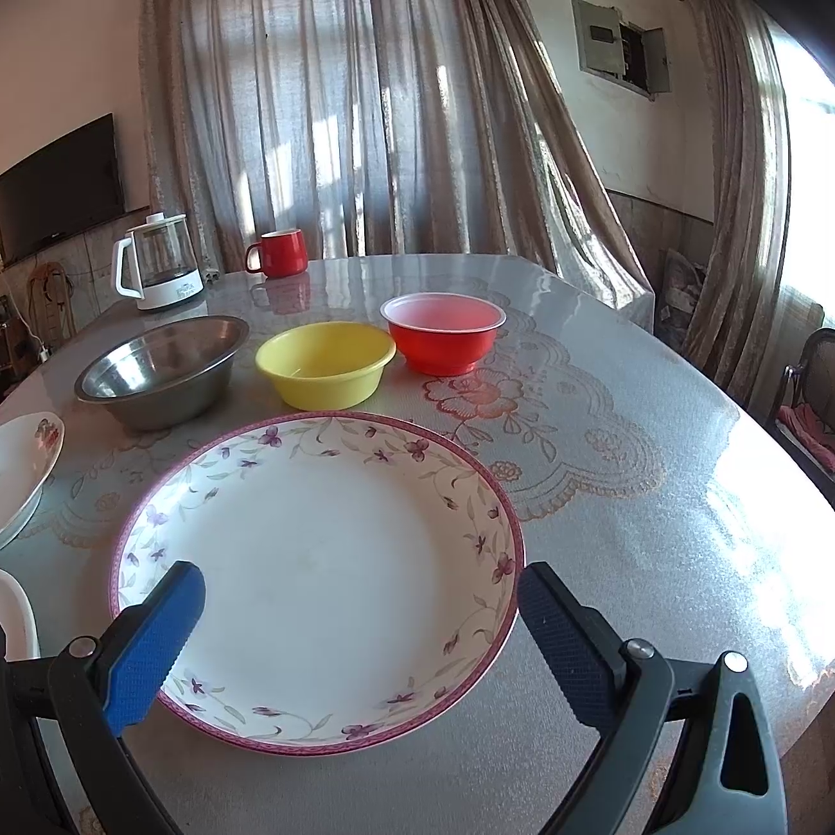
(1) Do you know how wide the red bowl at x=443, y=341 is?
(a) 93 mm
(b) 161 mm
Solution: (a) 93 mm
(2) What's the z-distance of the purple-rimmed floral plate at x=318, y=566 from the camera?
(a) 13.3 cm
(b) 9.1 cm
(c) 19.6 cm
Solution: (c) 19.6 cm
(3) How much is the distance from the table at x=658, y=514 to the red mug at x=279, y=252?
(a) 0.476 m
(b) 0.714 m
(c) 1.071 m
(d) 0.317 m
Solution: (b) 0.714 m
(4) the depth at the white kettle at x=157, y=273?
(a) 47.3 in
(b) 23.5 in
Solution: (b) 23.5 in
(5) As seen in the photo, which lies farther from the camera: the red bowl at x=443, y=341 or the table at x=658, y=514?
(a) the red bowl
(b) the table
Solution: (a) the red bowl
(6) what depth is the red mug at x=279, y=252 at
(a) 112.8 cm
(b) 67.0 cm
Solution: (b) 67.0 cm
